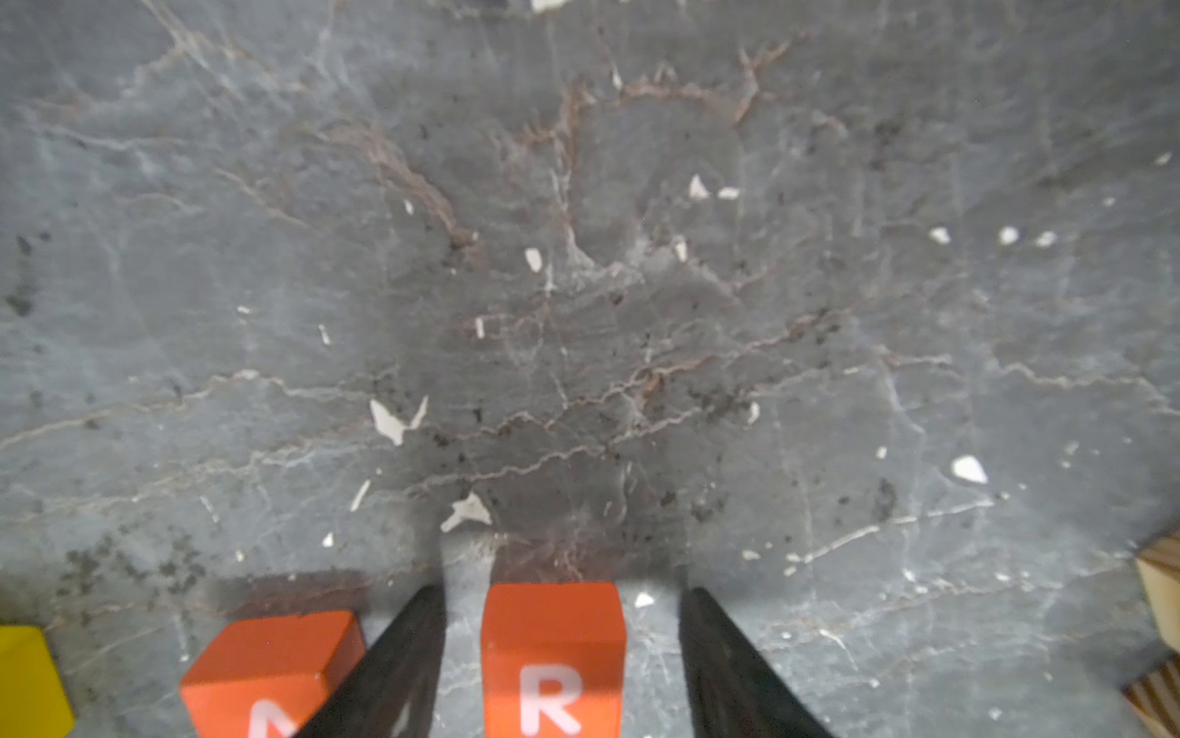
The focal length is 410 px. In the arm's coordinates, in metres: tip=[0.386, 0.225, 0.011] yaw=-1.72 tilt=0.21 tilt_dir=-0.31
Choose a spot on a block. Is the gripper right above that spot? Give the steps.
Block: pixel (555, 628)
Spot straight below the gripper: (571, 604)
Error right in the image: about -0.004 m
Error up in the image: about 0.004 m
Image right, in the arm's axes = (cos(yaw), sin(yaw)) = (cos(-1.72), sin(-1.72)) = (-0.149, -0.989)
Image up, in the arm's axes = (-sin(yaw), cos(yaw)) = (0.989, -0.149)
Move = error right * image right + error up * image up = -0.004 * (-0.149, -0.989) + 0.004 * (0.989, -0.149) = (0.005, 0.003) m
New position = tip + move = (0.386, 0.225) + (0.005, 0.003) = (0.391, 0.228) m
Distance to move = sqrt(0.005^2 + 0.003^2) = 0.006 m
Lined up (within 0.02 m)? 0.006 < 0.02, so yes
